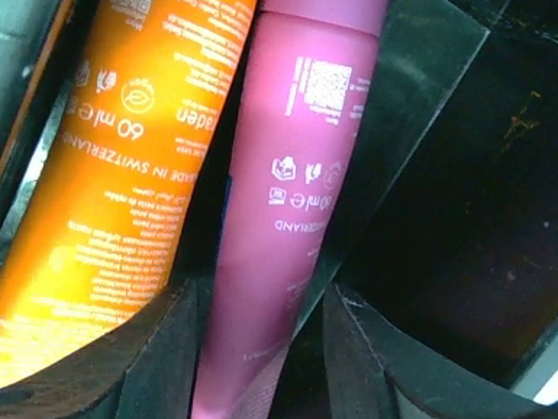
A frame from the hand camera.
In camera coordinates, the spot at pixel (222, 389) has a depth of 0.14m.
By my estimate, the spot at pixel (247, 2) is 0.12m from the camera.
From the camera's viewpoint, the closer of the spot at pixel (402, 126) and the spot at pixel (365, 355) is the spot at pixel (365, 355).
